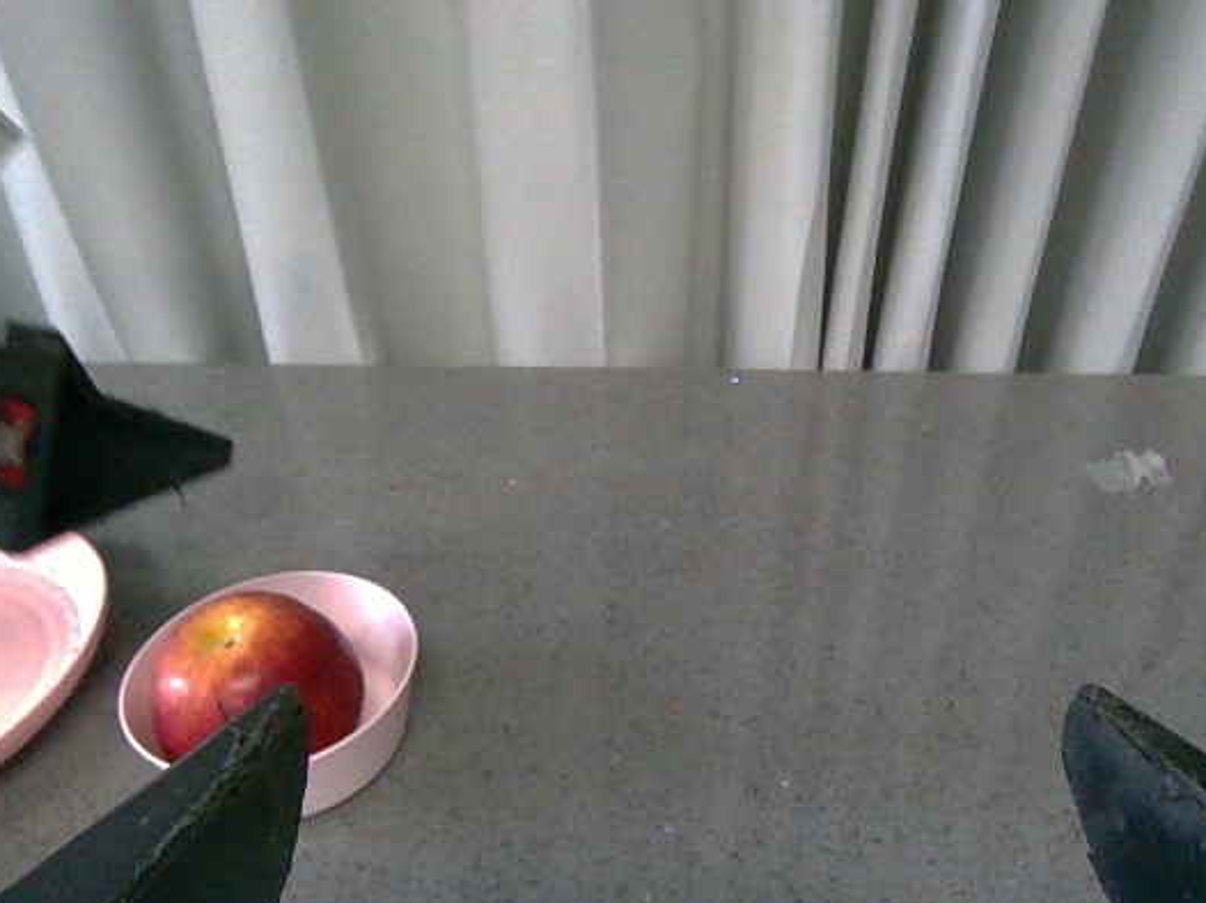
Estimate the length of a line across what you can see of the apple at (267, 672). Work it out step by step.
Actual size ≈ 7.8 cm
Edge pixels: (152, 678), (358, 668)
Size in pixels = sqrt((358 - 152)^2 + (678 - 668)^2) = 206 px
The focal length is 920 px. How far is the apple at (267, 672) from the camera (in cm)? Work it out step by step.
Depth = focal length * actual size / size in pixels = 920 * 7.8 / 206 = 34.8 cm
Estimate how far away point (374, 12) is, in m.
0.616
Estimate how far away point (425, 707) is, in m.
0.420
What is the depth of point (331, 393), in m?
0.717
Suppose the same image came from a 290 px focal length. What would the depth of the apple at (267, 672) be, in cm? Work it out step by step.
Depth = focal length * actual size / size in pixels = 290 * 7.8 / 206 = 11.0 cm
